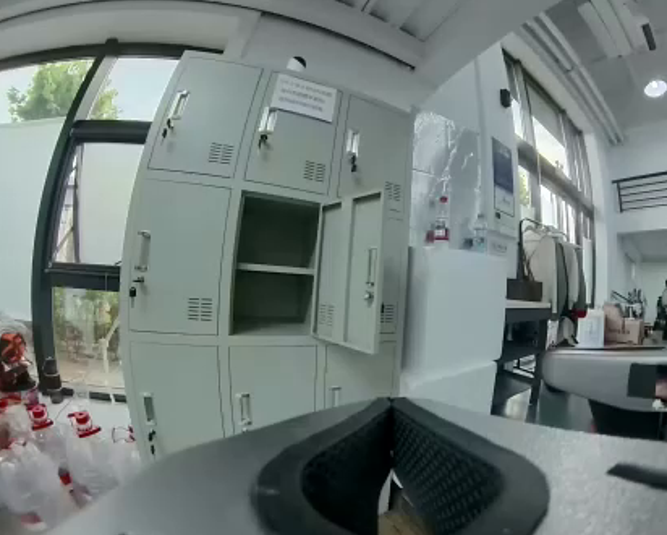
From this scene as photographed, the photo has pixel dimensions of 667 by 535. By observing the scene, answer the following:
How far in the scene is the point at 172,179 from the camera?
65.3 centimetres

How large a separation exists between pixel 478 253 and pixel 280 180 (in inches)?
31.74

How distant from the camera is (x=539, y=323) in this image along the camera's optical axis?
128.8cm

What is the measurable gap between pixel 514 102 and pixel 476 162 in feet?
8.937

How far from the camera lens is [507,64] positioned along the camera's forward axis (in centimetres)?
250.1

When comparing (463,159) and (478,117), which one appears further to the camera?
(478,117)

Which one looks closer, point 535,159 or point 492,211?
point 492,211

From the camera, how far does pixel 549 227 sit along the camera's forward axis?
1.860 m

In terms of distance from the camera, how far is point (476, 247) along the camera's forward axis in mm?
969

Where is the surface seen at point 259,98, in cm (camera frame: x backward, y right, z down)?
(-73.1, -26.1, -55.3)

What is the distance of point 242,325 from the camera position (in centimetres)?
86.1

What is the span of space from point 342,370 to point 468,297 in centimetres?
57.3

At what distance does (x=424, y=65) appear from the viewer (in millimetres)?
1370

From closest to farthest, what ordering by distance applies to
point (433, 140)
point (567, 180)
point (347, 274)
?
point (347, 274) < point (433, 140) < point (567, 180)

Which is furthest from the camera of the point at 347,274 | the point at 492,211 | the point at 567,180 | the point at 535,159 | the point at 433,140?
the point at 567,180

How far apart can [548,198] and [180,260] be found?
12.727 ft

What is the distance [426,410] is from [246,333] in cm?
74.1

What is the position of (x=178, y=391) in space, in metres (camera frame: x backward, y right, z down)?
(-0.631, -0.463, 0.347)

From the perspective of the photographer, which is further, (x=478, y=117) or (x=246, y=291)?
(x=478, y=117)

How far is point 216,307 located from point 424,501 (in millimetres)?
713

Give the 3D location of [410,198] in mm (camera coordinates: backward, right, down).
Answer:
(-889, 287, -269)

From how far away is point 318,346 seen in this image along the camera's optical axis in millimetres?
760

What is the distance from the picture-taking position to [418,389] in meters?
0.776
